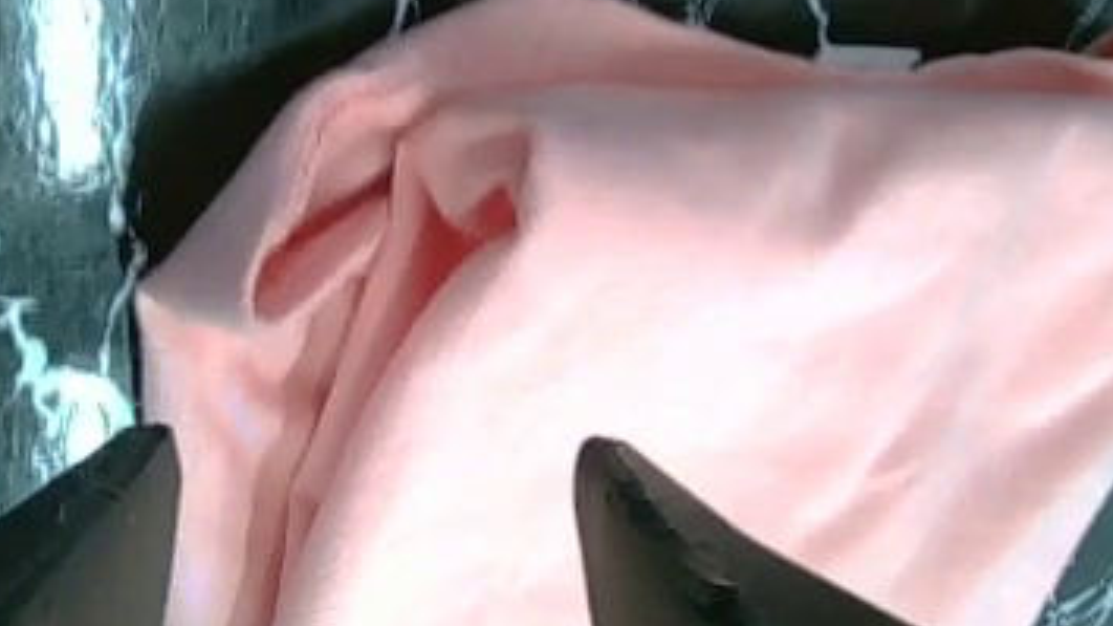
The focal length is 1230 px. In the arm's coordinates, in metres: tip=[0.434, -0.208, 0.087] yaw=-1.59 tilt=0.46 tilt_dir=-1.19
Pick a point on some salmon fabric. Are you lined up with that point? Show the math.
Salmon fabric: pixel (894, 309)
Going straight down, the gripper lands at: (237, 215)
Gap right in the picture ≈ 0.119 m
Gap up in the picture ≈ -0.039 m
Picture right, in the arm's axes = (cos(yaw), sin(yaw)) = (cos(-1.59), sin(-1.59)) = (-0.019, -1.000)
Picture up, in the arm's axes = (-sin(yaw), cos(yaw)) = (1.000, -0.019)
Move = gap right * picture right + gap up * picture up = 0.119 * (-0.019, -1.000) + (-0.039) * (1.000, -0.019) = (-0.041, -0.118) m
Goal = tip + move = (0.434, -0.208) + (-0.041, -0.118) = (0.393, -0.326) m
Length of the move = sqrt((-0.041)^2 + (-0.118)^2) = 0.125 m
Lined up (within 0.02 m)? 0.125 >= 0.02, so no
